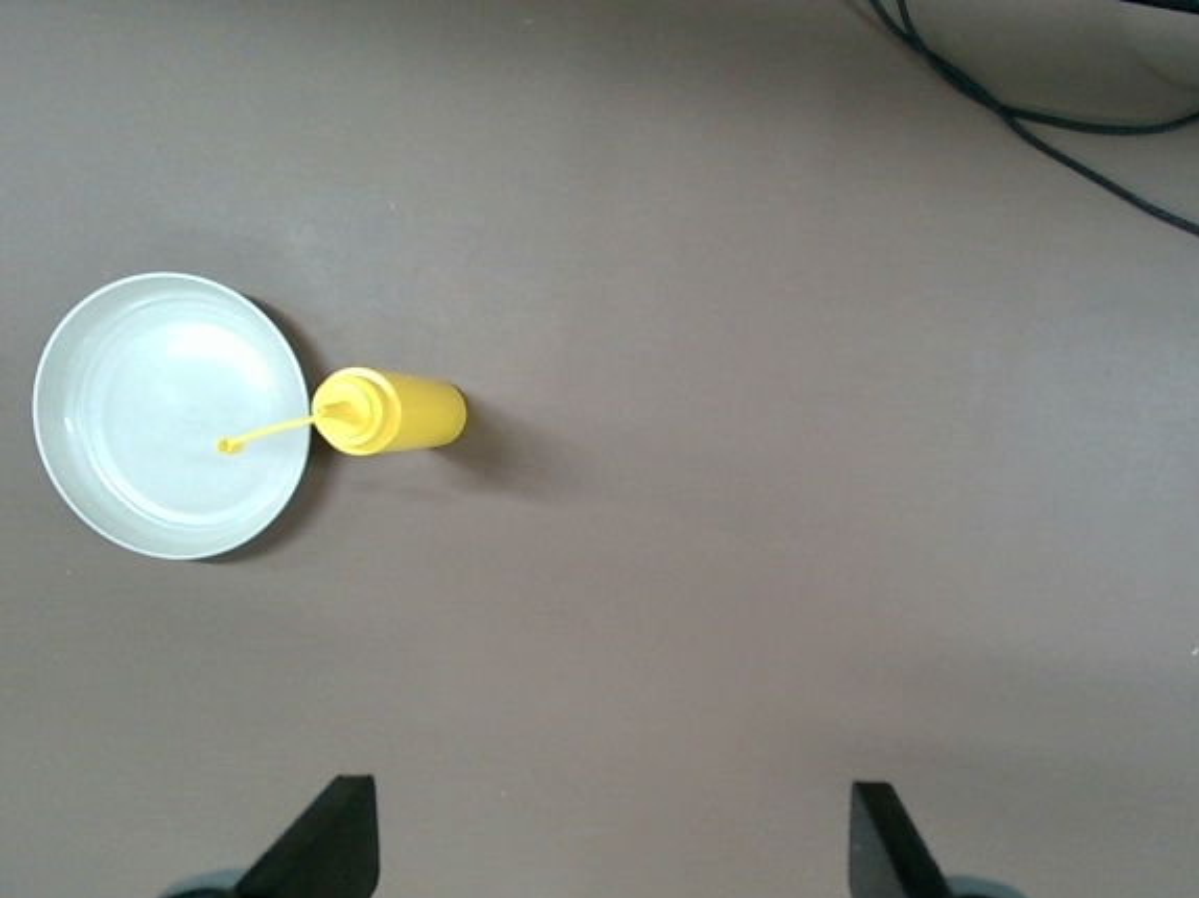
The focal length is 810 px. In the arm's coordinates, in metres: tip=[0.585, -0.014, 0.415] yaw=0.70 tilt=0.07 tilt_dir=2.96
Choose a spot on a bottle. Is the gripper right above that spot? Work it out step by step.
Bottle: pixel (391, 408)
Spot straight below the gripper: (679, 552)
Gap right in the picture ≈ -0.153 m
Gap up in the picture ≈ 0.096 m
Picture right, in the arm's axes = (cos(yaw), sin(yaw)) = (cos(0.70), sin(0.70)) = (0.765, 0.644)
Picture up, in the arm's axes = (-sin(yaw), cos(yaw)) = (-0.644, 0.765)
Move = gap right * picture right + gap up * picture up = -0.153 * (0.765, 0.644) + 0.096 * (-0.644, 0.765) = (-0.179, -0.025) m
Target = tip + move = (0.585, -0.014) + (-0.179, -0.025) = (0.406, -0.039) m
Length of the move = sqrt((-0.179)^2 + (-0.025)^2) = 0.181 m
Lined up (within 0.02 m)? 0.181 >= 0.02, so no
